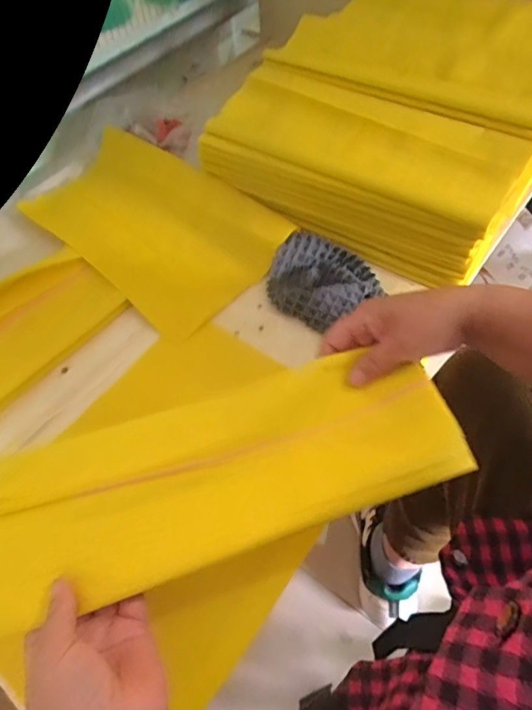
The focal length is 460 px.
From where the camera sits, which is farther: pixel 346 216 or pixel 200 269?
pixel 200 269

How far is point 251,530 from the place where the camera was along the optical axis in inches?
12.60

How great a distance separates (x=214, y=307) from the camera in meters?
0.577

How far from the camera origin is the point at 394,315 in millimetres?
358

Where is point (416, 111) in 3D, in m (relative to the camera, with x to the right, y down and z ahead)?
(0.175, -0.282, 0.534)

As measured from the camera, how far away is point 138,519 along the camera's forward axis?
329 millimetres

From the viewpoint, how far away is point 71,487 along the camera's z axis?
33.8 centimetres

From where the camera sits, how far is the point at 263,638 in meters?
0.721

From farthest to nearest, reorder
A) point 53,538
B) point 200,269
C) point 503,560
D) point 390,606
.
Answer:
point 390,606, point 200,269, point 503,560, point 53,538

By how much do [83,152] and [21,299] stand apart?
1.049 feet

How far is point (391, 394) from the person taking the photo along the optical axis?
0.358 m

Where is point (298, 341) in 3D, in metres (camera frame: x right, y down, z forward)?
(0.036, -0.015, 0.518)

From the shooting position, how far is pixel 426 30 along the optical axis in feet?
1.945

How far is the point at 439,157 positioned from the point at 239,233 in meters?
0.251

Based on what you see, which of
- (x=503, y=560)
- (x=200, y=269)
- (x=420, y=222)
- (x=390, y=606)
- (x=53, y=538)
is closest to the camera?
(x=53, y=538)

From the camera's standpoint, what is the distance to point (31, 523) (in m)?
0.329

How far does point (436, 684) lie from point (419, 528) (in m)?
0.404

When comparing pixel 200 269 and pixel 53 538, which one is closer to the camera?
pixel 53 538

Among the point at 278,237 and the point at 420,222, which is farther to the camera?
the point at 278,237

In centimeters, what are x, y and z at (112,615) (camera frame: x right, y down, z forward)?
(-10.6, 17.9, 31.6)

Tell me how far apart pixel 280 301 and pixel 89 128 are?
49.3 centimetres

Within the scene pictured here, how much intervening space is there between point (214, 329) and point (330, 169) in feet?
0.737

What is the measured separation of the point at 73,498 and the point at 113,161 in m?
0.539
